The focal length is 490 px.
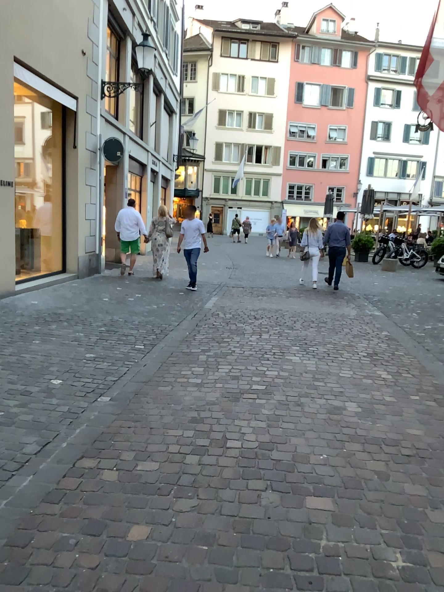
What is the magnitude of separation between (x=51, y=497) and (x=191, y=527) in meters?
0.72

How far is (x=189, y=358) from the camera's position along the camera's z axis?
15.5 ft

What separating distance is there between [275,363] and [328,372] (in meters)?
0.50

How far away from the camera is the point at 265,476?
8.43 feet

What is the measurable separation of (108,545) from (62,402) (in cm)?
170

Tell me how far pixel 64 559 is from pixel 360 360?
3592 millimetres

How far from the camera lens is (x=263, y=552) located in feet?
6.48

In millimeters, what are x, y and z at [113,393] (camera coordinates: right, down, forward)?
(-831, 799, 3799)

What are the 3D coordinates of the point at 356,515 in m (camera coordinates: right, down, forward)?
(0.62, 1.03, 2.25)

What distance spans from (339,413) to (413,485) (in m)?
0.97

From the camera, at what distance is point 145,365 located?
177 inches

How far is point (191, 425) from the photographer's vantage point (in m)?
3.21

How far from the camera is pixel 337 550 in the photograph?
2.01 meters

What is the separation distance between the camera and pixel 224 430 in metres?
3.14

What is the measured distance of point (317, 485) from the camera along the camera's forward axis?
2.50 m

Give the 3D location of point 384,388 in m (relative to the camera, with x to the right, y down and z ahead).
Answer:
(1.36, 0.82, 4.11)

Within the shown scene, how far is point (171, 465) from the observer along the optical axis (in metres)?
2.67
